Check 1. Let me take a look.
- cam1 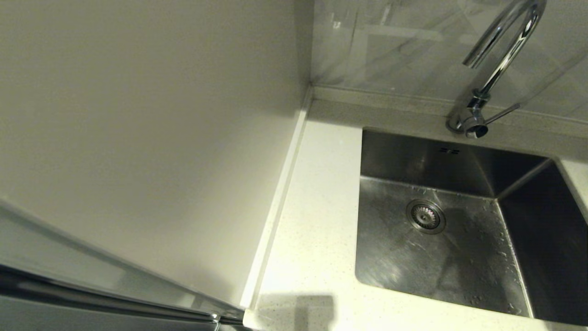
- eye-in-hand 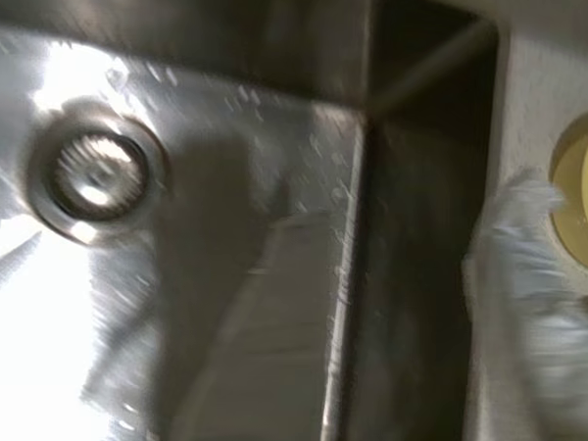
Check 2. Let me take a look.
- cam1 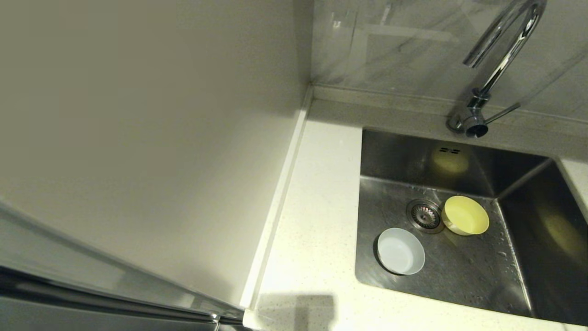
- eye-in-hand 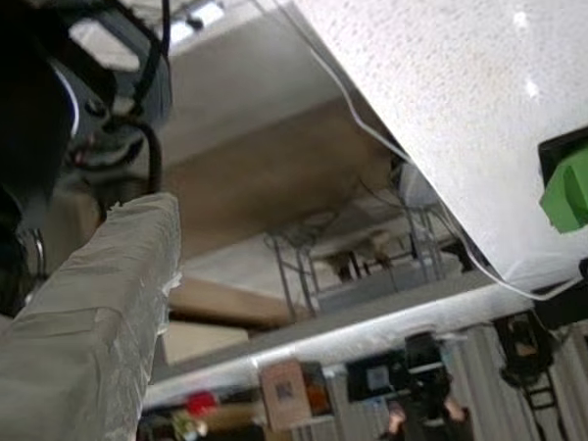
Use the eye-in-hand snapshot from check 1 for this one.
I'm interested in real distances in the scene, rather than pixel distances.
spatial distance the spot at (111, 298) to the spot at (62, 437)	122 millimeters.
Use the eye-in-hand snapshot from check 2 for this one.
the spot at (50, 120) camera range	327 millimeters.
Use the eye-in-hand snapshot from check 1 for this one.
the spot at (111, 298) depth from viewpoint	562 millimeters.
